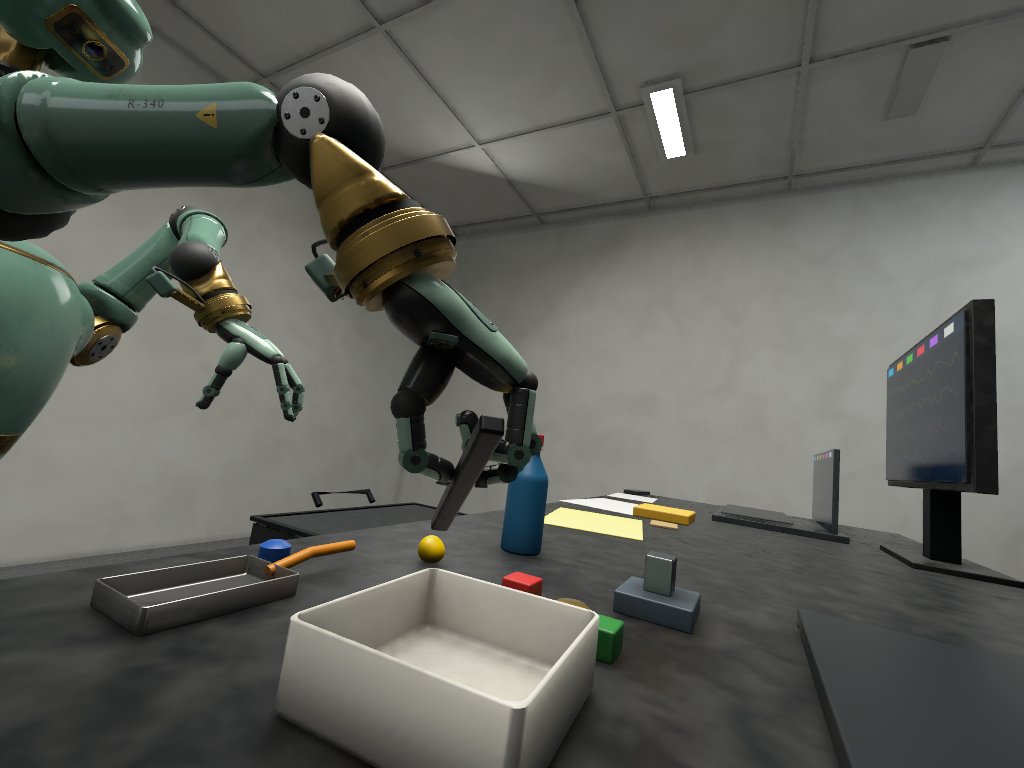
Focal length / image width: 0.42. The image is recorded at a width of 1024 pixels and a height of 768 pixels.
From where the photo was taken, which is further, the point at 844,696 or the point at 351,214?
the point at 844,696

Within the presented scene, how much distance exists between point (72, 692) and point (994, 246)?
419.8 cm

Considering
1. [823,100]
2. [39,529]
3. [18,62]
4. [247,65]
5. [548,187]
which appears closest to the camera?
[18,62]

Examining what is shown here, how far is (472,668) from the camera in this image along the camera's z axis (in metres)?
0.279

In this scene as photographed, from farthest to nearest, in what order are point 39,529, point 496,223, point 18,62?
point 496,223, point 39,529, point 18,62

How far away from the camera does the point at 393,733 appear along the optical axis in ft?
0.618

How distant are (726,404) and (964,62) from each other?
214.7 cm

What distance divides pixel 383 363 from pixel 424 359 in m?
4.249

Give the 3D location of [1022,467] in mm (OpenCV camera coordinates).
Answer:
(2888, 472, 2546)

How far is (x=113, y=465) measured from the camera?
253.2cm

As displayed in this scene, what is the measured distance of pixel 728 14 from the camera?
211.8 centimetres

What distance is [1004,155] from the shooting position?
2.760 meters

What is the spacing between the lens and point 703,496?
10.739 feet

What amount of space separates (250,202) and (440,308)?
11.919ft

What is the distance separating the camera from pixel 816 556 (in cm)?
88.9

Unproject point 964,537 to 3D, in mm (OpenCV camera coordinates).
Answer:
(2619, 889, 2605)

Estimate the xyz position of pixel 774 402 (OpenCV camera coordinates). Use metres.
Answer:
(1.848, 0.130, 3.169)

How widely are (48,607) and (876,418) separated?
3705 mm

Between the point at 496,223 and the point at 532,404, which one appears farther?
the point at 496,223

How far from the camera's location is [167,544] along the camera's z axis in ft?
9.137

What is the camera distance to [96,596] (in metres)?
0.300

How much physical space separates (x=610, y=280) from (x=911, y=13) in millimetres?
2243

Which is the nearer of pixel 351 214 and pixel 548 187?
pixel 351 214
